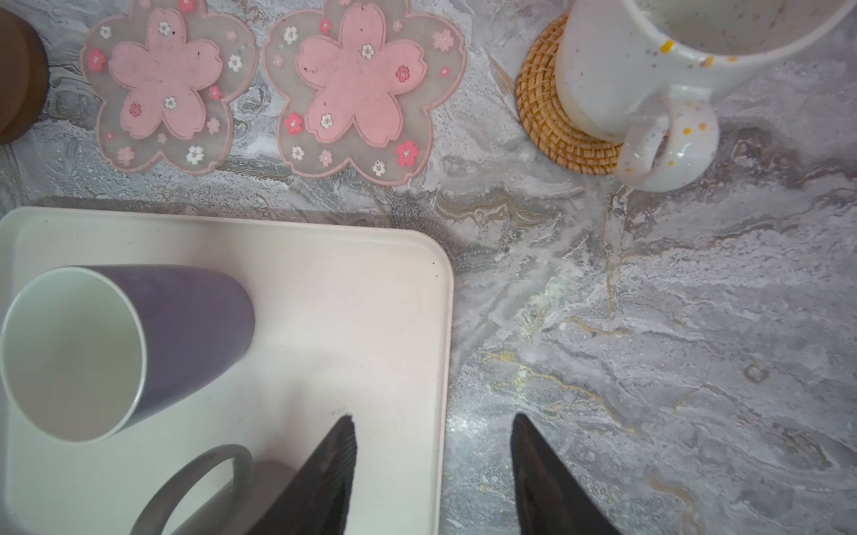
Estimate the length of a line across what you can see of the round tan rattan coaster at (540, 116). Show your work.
True size: about 9.3 cm
Edges: (533, 43), (588, 174)
Size in the image = sqrt((588 - 533)^2 + (174 - 43)^2) = 142 px
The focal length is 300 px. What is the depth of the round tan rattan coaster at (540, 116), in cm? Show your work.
Depth = focal length * true size / size in the image = 300 * 9.3 / 142 = 19.6 cm
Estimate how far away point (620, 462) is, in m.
0.208
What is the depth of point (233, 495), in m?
0.200
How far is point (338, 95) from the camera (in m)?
0.226
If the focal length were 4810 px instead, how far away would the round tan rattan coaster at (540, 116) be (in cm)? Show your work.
Depth = focal length * true size / size in the image = 4810 * 9.3 / 142 = 315.0 cm
